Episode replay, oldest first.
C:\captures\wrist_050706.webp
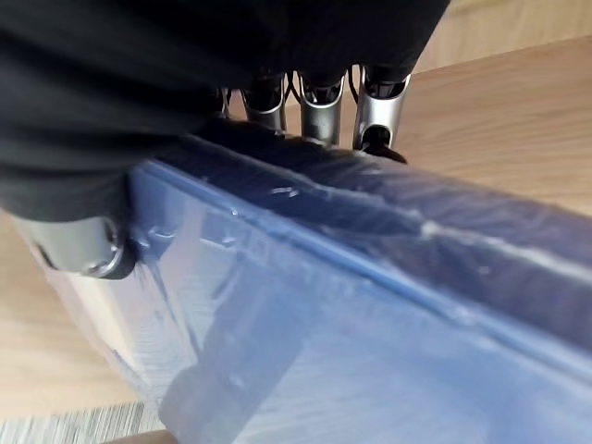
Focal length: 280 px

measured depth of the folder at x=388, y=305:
5.3 cm
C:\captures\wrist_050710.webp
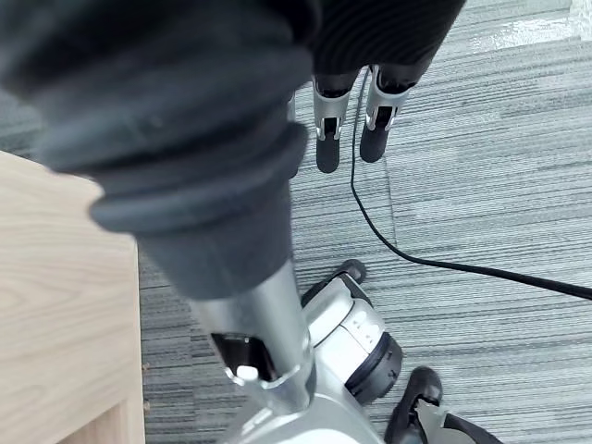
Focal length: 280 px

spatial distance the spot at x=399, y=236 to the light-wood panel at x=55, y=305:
62.9 cm
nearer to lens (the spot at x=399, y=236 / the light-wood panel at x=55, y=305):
The light-wood panel at x=55, y=305
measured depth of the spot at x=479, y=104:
59.6 cm
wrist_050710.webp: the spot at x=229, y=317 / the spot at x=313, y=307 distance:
18.4 cm
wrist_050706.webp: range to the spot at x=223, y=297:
8.0 cm
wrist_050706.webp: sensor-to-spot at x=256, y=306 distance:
7.4 cm
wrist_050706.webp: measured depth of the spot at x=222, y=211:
6.7 cm
